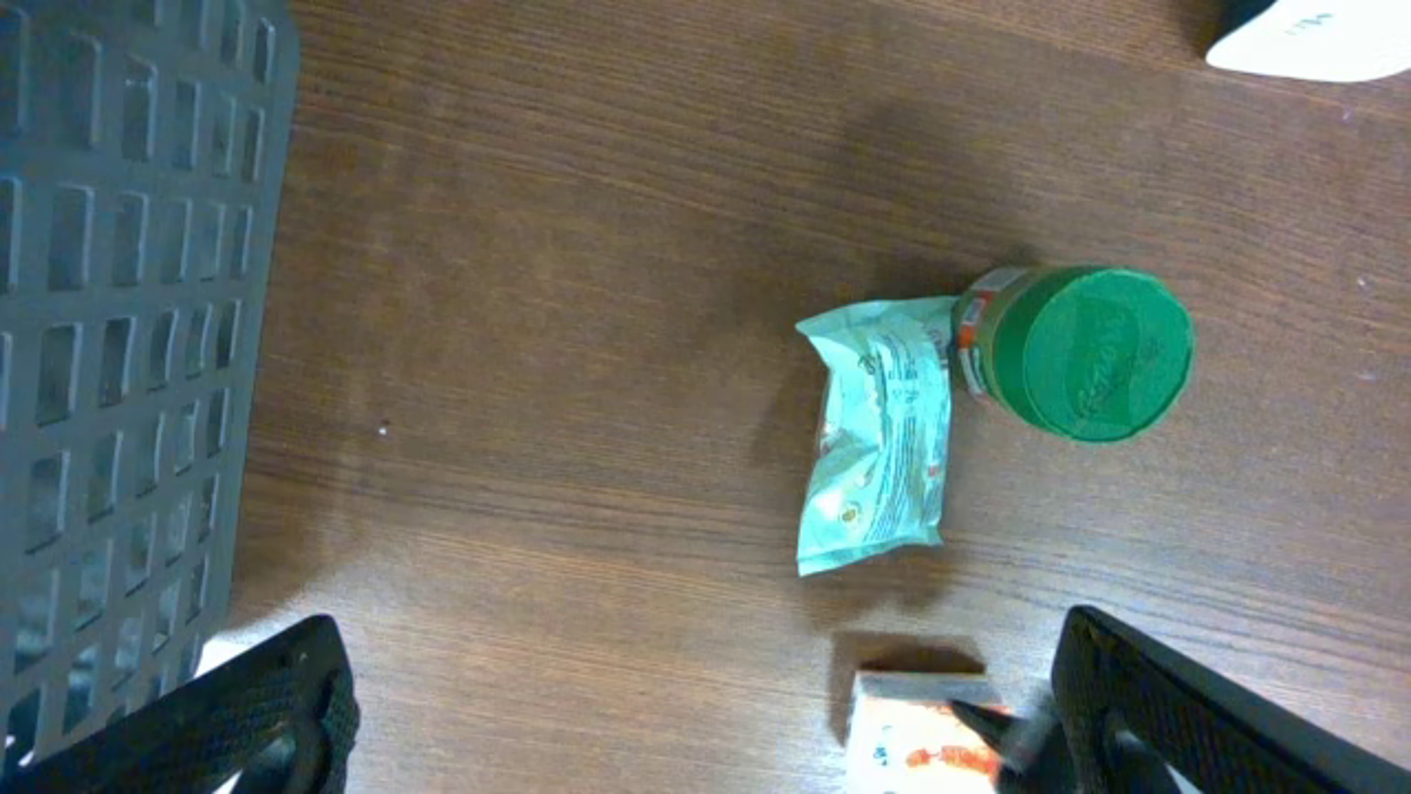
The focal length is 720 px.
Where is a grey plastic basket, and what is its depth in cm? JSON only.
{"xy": [144, 80], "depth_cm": 21.2}
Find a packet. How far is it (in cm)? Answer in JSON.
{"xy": [878, 340], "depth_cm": 29.7}
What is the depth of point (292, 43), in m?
0.303
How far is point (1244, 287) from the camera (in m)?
0.349
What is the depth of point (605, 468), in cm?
35.0
